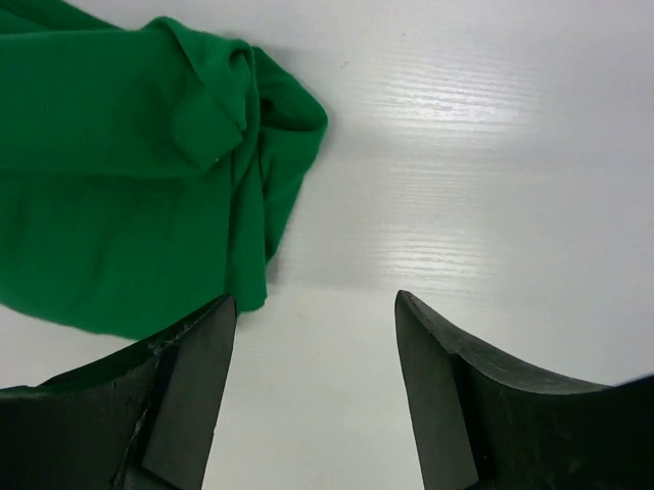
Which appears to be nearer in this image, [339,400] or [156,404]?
[156,404]

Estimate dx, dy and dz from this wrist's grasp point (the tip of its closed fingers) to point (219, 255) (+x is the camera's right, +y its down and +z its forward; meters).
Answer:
(-0.056, -0.015, 0.078)

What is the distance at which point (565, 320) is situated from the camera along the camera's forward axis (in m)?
0.278

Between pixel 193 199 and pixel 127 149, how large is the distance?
46 mm

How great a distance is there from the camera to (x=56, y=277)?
0.765 feet

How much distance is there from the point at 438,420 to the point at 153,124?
0.536 ft

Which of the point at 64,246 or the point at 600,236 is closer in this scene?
the point at 64,246

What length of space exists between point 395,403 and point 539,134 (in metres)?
0.212

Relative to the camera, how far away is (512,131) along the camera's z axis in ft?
0.770

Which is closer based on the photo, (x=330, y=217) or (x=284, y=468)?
(x=330, y=217)

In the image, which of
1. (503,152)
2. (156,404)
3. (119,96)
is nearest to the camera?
(156,404)

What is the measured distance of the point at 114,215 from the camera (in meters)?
0.225

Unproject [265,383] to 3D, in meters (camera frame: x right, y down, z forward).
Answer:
(-0.048, 0.103, 0.305)

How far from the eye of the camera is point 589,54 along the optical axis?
0.220 meters

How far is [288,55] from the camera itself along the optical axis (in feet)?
0.737

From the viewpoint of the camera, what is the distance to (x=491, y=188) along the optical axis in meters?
0.247

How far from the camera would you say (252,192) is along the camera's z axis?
0.228 m

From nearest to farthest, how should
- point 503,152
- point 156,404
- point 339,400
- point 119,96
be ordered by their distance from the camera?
point 156,404 → point 119,96 → point 503,152 → point 339,400

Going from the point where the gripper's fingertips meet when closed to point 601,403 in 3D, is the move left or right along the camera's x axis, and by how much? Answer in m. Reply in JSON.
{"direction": "right", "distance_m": 0.034}

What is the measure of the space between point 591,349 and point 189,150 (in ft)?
0.967

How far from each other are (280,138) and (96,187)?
0.104 metres

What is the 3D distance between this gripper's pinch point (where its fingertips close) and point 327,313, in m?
0.136

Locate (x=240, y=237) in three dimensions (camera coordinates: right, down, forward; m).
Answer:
(-0.051, -0.006, 0.232)

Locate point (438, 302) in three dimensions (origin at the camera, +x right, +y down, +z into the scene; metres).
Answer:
(0.075, 0.037, 0.276)

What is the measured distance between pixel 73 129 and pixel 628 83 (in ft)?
0.933

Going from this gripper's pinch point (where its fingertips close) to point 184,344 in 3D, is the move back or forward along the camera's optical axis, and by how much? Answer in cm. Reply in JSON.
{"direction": "back", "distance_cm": 5.2}

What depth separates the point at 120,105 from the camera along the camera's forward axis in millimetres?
170
